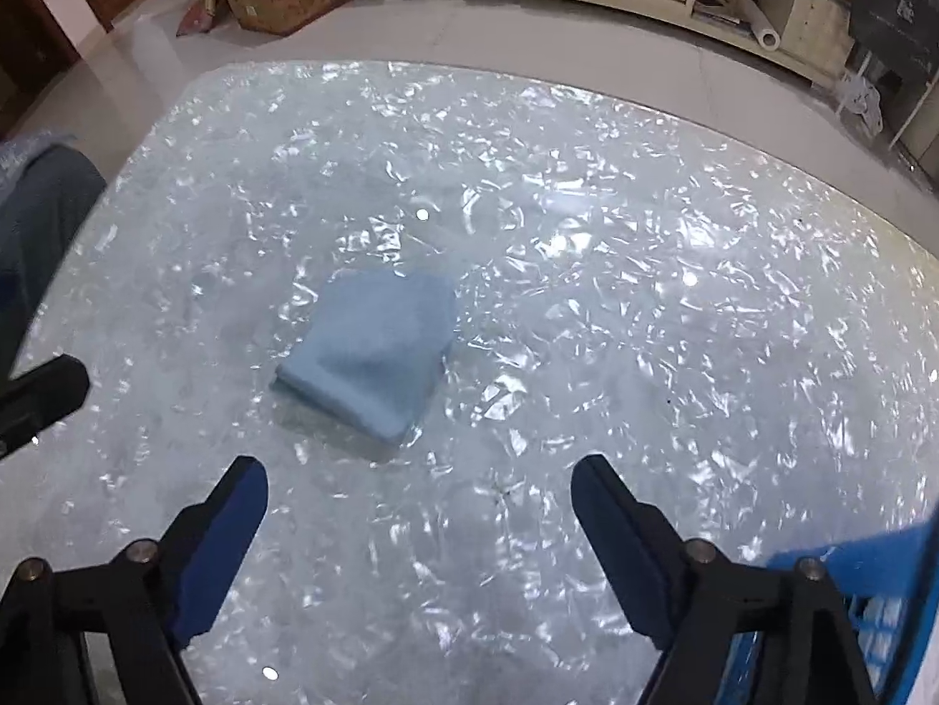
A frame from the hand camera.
Question: How wide do my fingers need to spread to hold the light blue cloth at (371, 352)? Answer in a sentence.
Answer: Edge to edge, the light blue cloth at (371, 352) spans 2.8 in.

Question: How far back from the lens is the light blue cloth at (371, 352)? Answer in a sentence.
Answer: From where the picture was taken, the light blue cloth at (371, 352) is about 7.9 in away.

